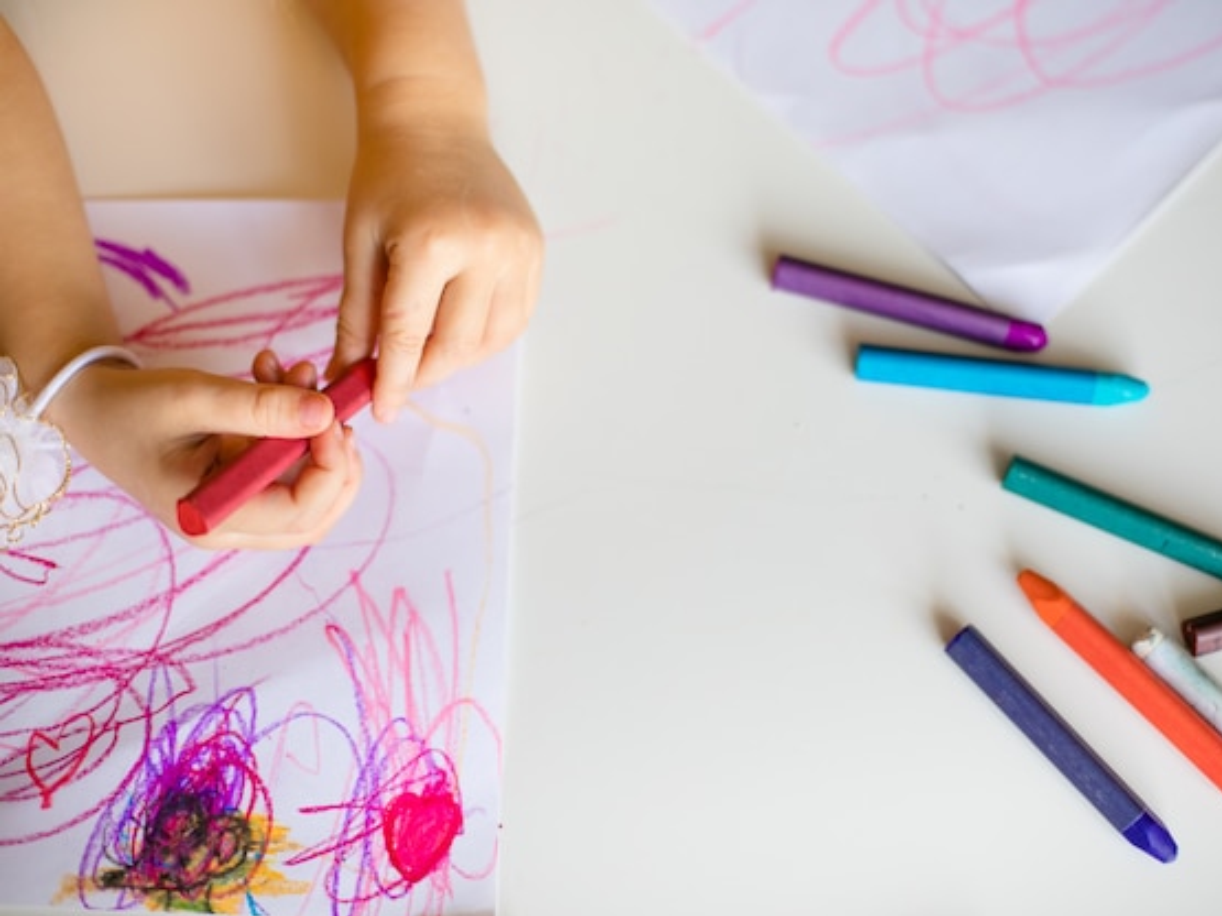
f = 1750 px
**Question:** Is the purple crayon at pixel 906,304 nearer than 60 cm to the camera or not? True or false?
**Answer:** true

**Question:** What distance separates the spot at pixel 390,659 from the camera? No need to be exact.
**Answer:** 48 cm

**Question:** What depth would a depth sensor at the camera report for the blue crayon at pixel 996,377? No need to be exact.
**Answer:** 49 cm

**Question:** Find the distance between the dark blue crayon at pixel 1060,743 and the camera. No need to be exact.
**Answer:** 47 cm

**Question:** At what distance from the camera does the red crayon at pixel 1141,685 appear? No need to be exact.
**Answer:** 47 cm

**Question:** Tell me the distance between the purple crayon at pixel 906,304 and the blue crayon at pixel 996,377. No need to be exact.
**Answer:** 3 cm

